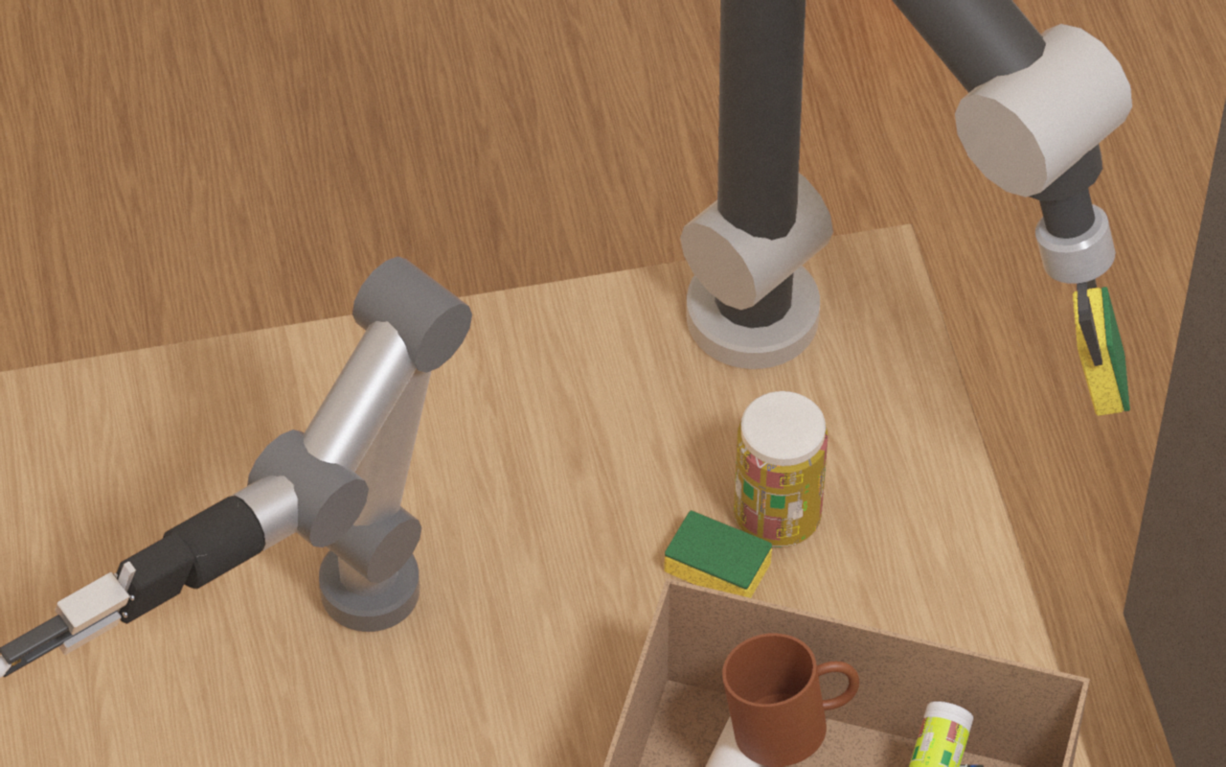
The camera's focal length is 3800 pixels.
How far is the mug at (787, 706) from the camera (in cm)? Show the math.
True size ≈ 10.6 cm
Opposite edges: (722, 674), (826, 725)
Apparent size = √((826 − 722)² + (725 − 674)²) = 116 px
Depth = focal length × true size ÷ apparent size = 3800 × 10.6 ÷ 116 = 347.2 cm
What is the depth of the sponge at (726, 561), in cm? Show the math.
True size ≈ 9.7 cm
Opposite edges: (672, 538), (762, 576)
Apparent size = √((762 − 672)² + (576 − 538)²) = 98 px
Depth = focal length × true size ÷ apparent size = 3800 × 9.7 ÷ 98 = 376.1 cm
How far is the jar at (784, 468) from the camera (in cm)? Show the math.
True size ≈ 8.6 cm
Opposite edges: (735, 465), (824, 472)
Apparent size = √((824 − 735)² + (472 − 465)²) = 89 px
Depth = focal length × true size ÷ apparent size = 3800 × 8.6 ÷ 89 = 367.2 cm
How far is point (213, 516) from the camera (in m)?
3.35
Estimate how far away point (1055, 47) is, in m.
3.27
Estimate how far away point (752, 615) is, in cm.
353.1
